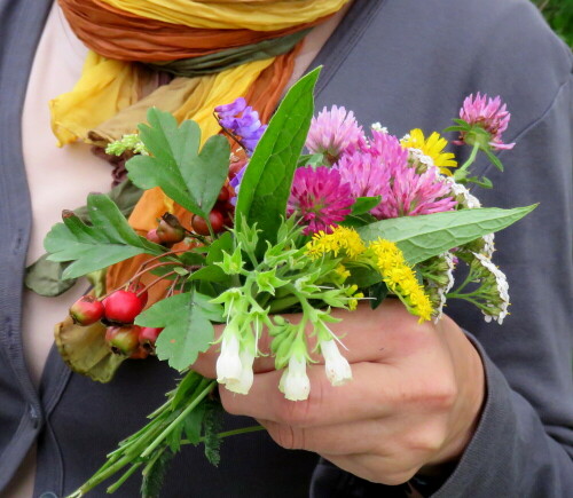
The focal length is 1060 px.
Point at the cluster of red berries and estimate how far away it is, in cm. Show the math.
Position in the image: (118, 321)
Endpoints: (81, 297), (154, 345)
Size in the image = sqrt((154 - 81)^2 + (345 - 297)^2) = 87 px
Actual size ≈ 3.2 cm
Distance from the camera = focal length * actual size / size in the image = 1060 * 3.2 / 87 = 39.0 cm
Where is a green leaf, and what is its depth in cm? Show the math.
Position in the image: (276, 161)
Endpoints: (258, 251), (315, 70)
Size in the image = sqrt((315 - 258)^2 + (251 - 70)^2) = 190 px
Actual size ≈ 6.5 cm
Distance from the camera = focal length * actual size / size in the image = 1060 * 6.5 / 190 = 36.3 cm
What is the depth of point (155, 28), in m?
0.537
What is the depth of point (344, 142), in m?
0.386
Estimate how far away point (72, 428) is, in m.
0.540
